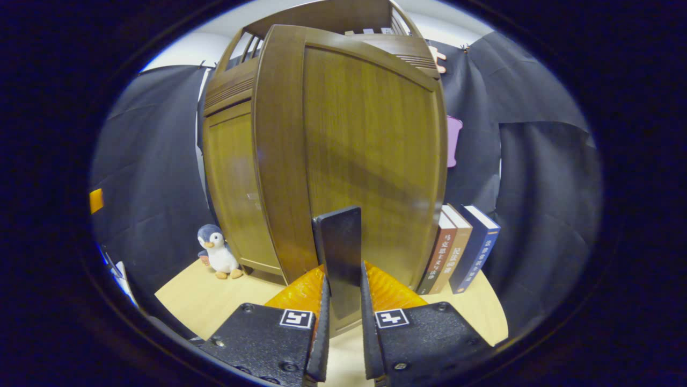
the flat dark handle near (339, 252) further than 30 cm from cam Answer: nope
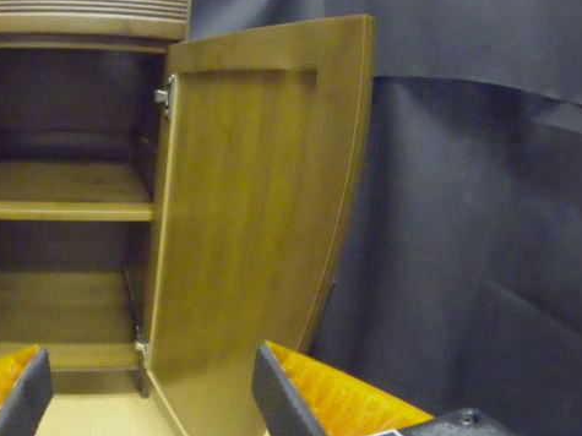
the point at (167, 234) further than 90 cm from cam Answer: nope
